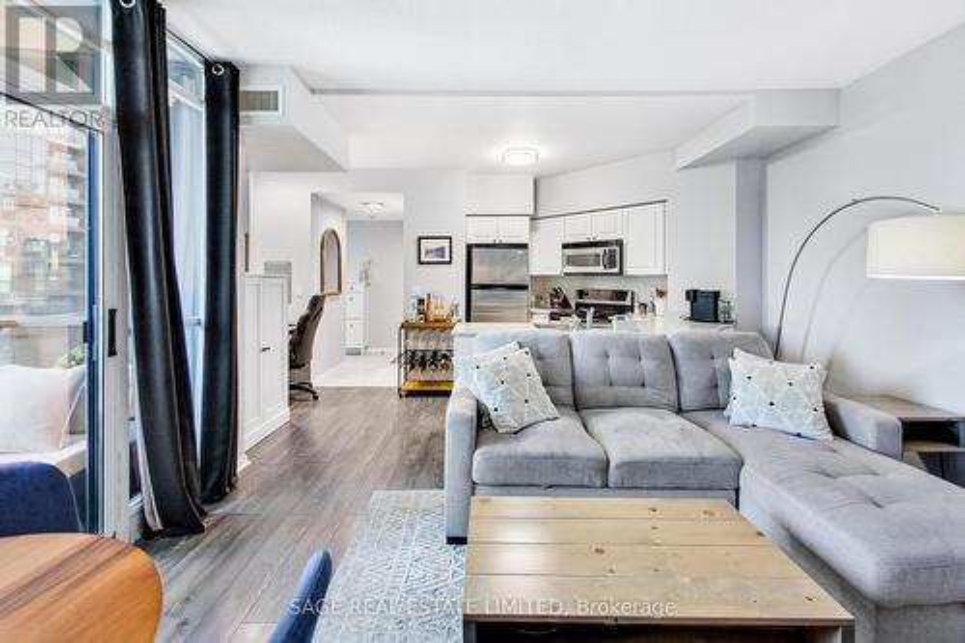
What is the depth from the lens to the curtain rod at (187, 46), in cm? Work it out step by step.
Opposite edges: (166, 31), (207, 59)
Actual size parallel to the image plane ≈ 28.0 cm
Apparent size = √((207 − 166)² + (59 − 31)²) = 50 px
Focal length ≈ 550 px
Distance from the camera = focal length × actual size / apparent size = 550 × 28.0 / 50 = 308.0 cm
